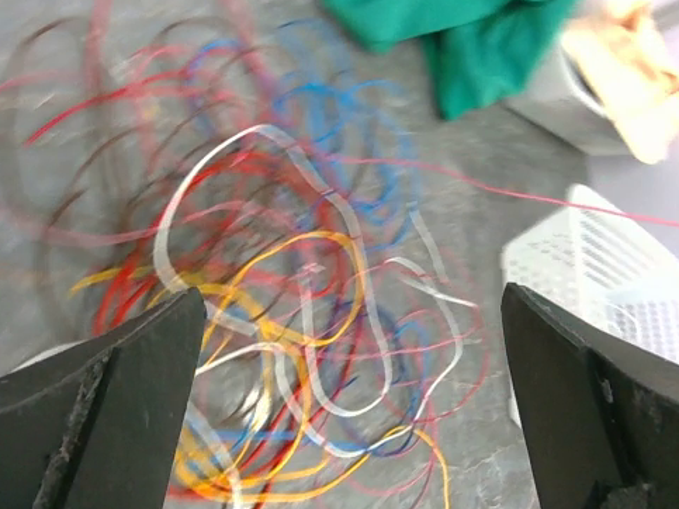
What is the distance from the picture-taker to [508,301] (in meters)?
0.147

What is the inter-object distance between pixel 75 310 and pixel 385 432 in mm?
241

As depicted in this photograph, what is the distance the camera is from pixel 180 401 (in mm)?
133

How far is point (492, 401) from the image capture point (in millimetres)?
528

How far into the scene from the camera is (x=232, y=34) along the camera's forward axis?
1.319ft

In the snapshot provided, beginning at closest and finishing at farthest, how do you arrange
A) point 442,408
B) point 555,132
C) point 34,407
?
point 34,407, point 442,408, point 555,132

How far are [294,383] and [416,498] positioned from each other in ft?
0.491

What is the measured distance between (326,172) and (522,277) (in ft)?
0.820

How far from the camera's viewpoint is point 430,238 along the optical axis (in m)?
0.516

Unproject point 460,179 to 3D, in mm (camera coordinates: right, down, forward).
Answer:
(128, -80, 576)

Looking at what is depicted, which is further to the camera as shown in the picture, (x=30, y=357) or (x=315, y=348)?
(x=315, y=348)

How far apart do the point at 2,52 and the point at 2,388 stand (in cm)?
27.2

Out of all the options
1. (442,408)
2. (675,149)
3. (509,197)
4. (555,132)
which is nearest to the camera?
(442,408)

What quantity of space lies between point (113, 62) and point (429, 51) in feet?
1.159

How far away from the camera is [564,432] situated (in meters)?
0.106

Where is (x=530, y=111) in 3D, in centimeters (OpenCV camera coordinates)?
(24.4, -18.2, 68.7)

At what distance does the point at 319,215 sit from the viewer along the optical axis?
1.374 feet

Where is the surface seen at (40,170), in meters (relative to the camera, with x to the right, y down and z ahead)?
(-0.157, -0.044, 0.291)

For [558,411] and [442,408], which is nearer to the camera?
[558,411]

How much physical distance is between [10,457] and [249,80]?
0.368 metres

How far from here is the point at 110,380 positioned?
3.80 inches

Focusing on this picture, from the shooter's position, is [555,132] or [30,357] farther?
[555,132]

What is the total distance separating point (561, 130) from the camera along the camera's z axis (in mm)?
740
